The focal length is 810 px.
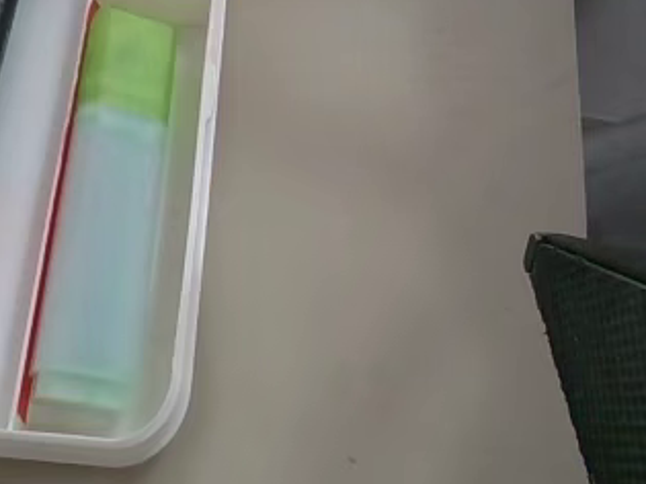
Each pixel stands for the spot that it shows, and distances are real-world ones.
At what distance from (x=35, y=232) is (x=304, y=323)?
0.246 feet

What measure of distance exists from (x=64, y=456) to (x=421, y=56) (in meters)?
0.152

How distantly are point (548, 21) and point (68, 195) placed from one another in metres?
0.156

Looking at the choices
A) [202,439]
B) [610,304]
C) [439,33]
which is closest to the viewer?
[610,304]

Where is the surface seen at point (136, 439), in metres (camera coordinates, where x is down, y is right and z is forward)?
(0.044, -0.042, 0.179)

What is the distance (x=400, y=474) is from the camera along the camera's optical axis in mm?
195

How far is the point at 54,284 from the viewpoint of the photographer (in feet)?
0.663

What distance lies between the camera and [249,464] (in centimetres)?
19.3

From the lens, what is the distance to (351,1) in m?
0.253

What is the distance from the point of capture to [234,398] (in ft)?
0.652

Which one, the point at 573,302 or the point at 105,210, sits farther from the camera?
the point at 105,210

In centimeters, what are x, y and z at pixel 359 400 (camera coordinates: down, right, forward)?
(3.8, 0.8, 20.1)

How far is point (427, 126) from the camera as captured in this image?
9.33 inches

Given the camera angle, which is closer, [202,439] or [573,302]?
[573,302]

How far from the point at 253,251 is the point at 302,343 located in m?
0.028

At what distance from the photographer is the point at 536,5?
0.261m

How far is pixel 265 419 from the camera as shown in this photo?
0.197m
